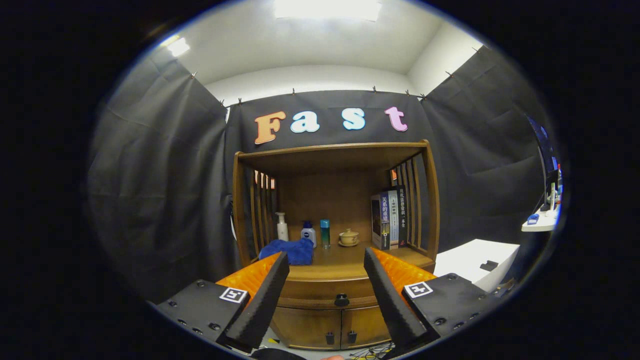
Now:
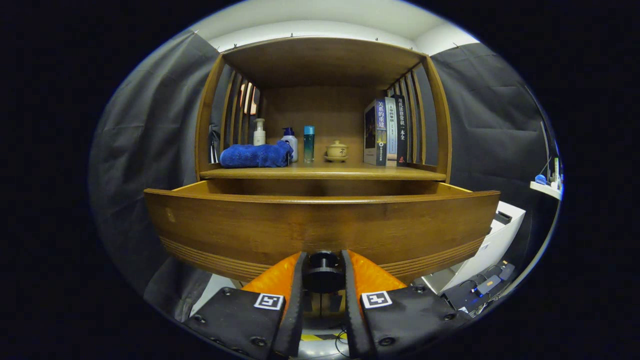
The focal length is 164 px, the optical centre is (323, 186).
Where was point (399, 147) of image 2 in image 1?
[400, 234]
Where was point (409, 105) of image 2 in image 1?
[409, 192]
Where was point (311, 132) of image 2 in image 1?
[326, 225]
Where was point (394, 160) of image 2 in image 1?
[396, 244]
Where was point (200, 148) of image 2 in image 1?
[243, 255]
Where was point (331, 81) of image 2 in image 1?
[339, 170]
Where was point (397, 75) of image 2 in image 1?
[399, 161]
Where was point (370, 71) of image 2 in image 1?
[374, 162]
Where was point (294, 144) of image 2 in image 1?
[313, 235]
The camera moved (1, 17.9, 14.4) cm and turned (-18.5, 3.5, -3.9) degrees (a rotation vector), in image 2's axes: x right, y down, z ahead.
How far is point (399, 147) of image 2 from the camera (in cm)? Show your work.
Same point in image 1: (400, 234)
Lens distortion: too large to triangulate
Depth ≈ 46.8 cm
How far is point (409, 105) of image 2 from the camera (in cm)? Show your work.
Same point in image 1: (409, 192)
Lens distortion: too large to triangulate
Depth ≈ 41.5 cm
